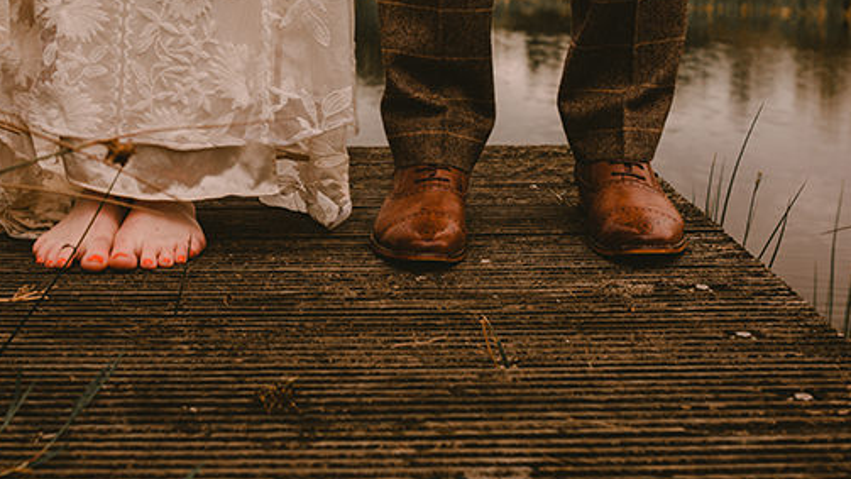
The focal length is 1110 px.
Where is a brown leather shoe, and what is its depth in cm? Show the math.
Location: (628, 210)
Edges: (576, 165), (679, 253)
Size in pixels = √((679 - 576)² + (253 - 165)²) = 135 px
Physical size ≈ 15.5 cm
Depth = focal length × physical size / size in pixels = 1110 × 15.5 / 135 = 127.4 cm
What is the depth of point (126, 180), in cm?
128.7
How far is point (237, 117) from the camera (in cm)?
128.3
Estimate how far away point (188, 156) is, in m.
1.296
